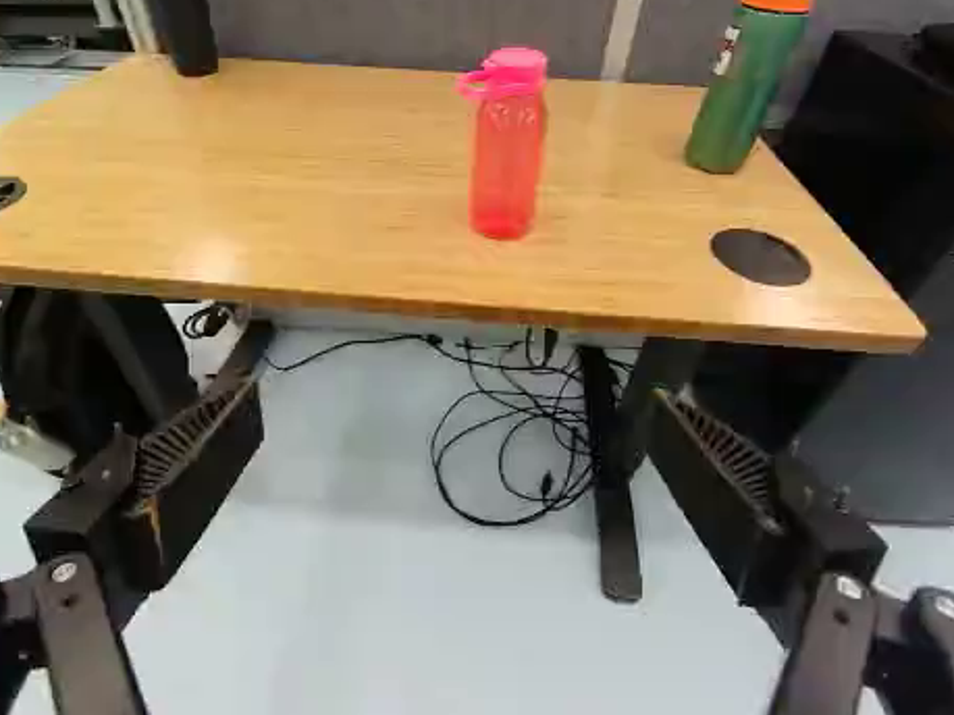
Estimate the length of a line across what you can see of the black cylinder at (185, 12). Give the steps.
Real span ~ 8.2 cm
Endpoints: (153, 19), (206, 8)
Span in the image = sqrt((206 - 153)**2 + (19 - 8)**2) = 54 px
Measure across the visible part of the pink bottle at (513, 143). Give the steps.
Real span ~ 6.2 cm
Endpoints: (474, 143), (543, 143)
Span in the image = 543 - 474 = 69 px
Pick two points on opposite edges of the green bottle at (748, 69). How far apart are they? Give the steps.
Real span ~ 7.3 cm
Endpoints: (717, 57), (779, 82)
Span in the image = sqrt((779 - 717)**2 + (82 - 57)**2) = 67 px
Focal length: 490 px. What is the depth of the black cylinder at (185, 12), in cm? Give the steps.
Depth = focal length * real span / span in the image = 490 * 8.2 / 54 = 74.4 cm
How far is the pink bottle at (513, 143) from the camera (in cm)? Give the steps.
Depth = focal length * real span / span in the image = 490 * 6.2 / 69 = 44.0 cm
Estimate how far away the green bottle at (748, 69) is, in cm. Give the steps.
Depth = focal length * real span / span in the image = 490 * 7.3 / 67 = 53.4 cm
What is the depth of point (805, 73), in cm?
88.1
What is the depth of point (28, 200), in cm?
51.8
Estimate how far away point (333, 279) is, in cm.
44.4
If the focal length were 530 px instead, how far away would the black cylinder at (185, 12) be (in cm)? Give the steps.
Depth = focal length * real span / span in the image = 530 * 8.2 / 54 = 80.5 cm
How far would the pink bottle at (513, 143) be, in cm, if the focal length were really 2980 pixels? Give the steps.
Depth = focal length * real span / span in the image = 2980 * 6.2 / 69 = 267.8 cm
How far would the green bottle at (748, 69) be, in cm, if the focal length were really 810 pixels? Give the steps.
Depth = focal length * real span / span in the image = 810 * 7.3 / 67 = 88.3 cm
